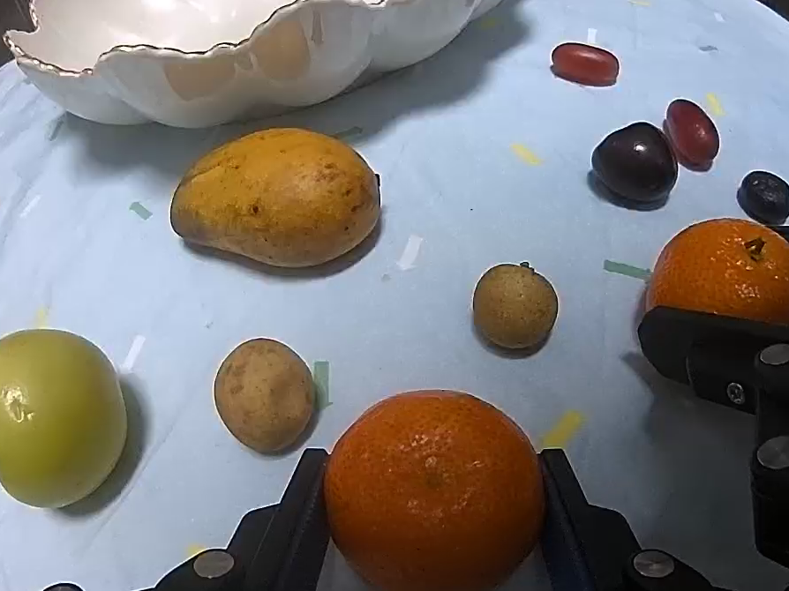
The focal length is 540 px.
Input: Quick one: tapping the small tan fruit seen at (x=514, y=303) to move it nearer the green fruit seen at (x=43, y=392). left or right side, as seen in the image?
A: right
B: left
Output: A
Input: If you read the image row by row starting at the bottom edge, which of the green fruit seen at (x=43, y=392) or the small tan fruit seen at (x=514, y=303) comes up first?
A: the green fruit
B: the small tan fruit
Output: A
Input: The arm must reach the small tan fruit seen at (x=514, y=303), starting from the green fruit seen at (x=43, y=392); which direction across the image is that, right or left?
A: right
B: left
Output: A
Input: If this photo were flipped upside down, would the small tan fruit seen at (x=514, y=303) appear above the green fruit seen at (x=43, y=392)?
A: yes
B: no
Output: B
